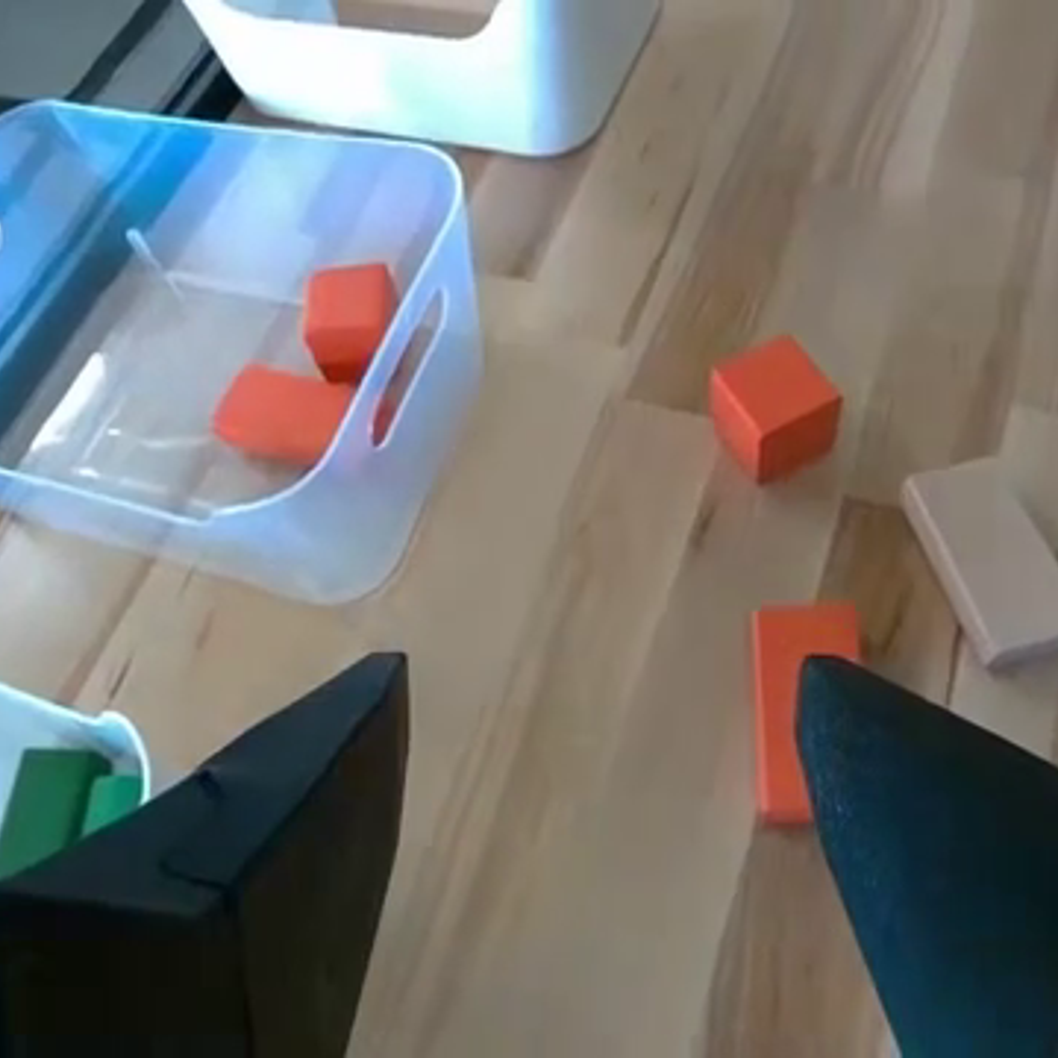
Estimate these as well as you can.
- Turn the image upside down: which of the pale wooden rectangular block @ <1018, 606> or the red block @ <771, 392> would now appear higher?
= the pale wooden rectangular block
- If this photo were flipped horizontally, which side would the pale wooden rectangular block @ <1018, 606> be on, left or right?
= left
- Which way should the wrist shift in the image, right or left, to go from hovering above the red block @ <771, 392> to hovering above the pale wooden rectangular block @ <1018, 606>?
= right
